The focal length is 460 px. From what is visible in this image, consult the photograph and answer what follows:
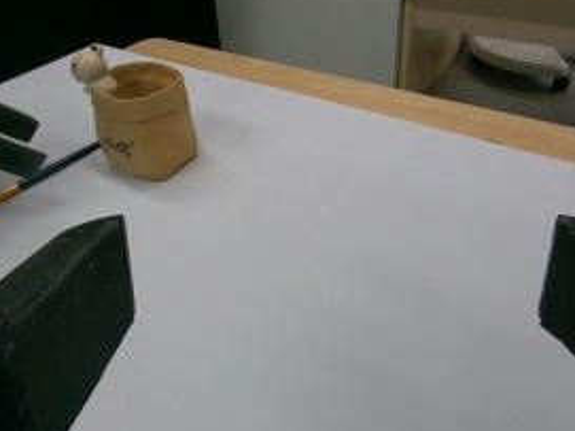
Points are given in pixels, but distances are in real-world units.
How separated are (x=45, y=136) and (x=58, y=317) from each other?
46.0 cm

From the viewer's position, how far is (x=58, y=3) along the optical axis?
1.138m

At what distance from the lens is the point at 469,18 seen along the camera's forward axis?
135.5cm

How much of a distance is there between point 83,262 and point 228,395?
0.184m

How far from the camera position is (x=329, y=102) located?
0.473m

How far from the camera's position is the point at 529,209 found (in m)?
0.327

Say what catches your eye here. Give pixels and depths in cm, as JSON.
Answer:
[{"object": "brush", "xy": [24, 185], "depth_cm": 39.6}, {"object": "pot", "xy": [147, 119], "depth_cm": 35.4}]

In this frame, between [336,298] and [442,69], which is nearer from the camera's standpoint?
[336,298]

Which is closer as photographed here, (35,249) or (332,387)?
(332,387)

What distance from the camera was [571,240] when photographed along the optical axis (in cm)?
8.4

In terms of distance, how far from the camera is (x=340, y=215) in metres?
0.338

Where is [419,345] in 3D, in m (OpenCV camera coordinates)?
(0.072, 0.070, 0.252)

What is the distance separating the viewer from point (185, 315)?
280 mm

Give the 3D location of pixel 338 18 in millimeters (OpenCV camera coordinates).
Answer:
(167, -647, 1490)

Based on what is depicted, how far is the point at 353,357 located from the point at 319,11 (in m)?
1.462

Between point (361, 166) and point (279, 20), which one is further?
point (279, 20)

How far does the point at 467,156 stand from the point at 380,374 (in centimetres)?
22.1

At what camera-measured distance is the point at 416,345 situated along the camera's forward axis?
0.826ft
